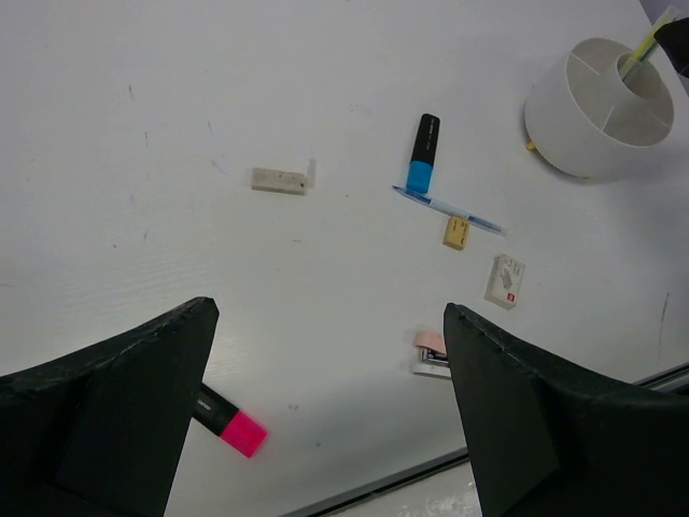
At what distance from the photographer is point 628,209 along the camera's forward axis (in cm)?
55.7

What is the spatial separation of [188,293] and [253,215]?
9.9 cm

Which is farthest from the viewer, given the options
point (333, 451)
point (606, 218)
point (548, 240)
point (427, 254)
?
point (606, 218)

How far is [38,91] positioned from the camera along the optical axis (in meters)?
0.408

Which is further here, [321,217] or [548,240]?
[548,240]

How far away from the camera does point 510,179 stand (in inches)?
20.53

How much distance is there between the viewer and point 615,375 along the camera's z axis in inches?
18.91

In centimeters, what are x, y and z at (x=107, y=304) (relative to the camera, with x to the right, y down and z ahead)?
(-21.0, 3.7, 37.0)

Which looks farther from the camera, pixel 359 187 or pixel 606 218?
pixel 606 218

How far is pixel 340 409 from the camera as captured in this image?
0.395 m

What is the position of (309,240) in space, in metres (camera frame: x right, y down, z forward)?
(-0.036, -0.022, 0.434)

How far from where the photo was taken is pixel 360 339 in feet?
1.372

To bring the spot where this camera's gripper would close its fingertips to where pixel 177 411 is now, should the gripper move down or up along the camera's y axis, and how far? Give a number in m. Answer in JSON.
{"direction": "down", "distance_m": 0.026}

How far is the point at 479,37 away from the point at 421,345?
438 millimetres

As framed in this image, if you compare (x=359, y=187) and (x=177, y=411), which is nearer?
(x=177, y=411)

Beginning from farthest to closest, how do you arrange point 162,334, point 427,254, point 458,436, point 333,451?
point 427,254, point 458,436, point 333,451, point 162,334

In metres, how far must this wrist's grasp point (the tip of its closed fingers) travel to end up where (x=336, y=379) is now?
0.269

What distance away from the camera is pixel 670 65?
26.23 inches

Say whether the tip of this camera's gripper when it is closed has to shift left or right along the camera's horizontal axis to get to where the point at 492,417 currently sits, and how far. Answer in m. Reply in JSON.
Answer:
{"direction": "right", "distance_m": 0.041}

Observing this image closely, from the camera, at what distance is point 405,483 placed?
0.390 meters

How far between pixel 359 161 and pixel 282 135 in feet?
0.291

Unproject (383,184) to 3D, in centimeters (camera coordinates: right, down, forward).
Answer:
(4.4, -8.7, 47.4)

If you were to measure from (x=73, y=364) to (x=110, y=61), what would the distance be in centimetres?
45.8

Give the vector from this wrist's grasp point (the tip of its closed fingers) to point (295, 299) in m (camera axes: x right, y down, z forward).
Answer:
(-0.042, 0.020, 0.264)

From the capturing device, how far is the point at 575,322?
0.487 metres

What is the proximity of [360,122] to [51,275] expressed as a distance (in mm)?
348

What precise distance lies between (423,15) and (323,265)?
384mm
